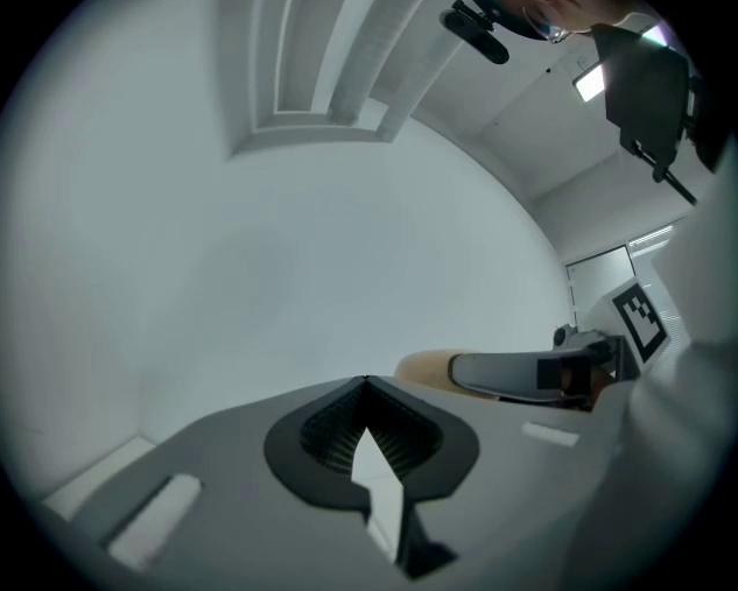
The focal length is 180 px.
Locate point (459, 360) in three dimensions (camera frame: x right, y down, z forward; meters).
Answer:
(0.065, 0.047, 0.113)

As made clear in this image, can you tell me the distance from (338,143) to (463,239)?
0.649 m

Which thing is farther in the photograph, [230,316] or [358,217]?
[358,217]

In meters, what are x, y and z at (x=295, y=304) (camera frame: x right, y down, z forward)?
(-0.168, 0.021, 0.385)

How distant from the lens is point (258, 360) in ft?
1.070

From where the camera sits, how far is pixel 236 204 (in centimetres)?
37.4

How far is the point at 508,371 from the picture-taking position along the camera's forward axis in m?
0.086

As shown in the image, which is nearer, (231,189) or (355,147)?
(231,189)

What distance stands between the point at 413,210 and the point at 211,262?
0.647 meters

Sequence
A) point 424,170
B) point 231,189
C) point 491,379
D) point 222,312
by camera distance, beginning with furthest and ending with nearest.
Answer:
point 424,170
point 231,189
point 222,312
point 491,379

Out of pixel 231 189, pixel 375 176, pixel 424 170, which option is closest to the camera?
pixel 231 189

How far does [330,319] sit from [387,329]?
152 millimetres

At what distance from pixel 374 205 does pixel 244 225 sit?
0.392m

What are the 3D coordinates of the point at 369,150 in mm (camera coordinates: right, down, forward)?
(-2, -601, 607)

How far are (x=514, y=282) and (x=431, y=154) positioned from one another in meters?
0.860

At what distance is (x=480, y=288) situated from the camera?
65.9 centimetres

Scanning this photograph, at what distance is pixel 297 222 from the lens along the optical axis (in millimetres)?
431

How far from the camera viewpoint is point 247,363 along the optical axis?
316mm

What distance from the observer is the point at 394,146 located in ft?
2.237

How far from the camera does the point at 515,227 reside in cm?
103.2

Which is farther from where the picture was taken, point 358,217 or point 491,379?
point 358,217

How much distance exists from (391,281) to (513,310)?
0.732 metres

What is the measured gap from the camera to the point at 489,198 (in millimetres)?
943
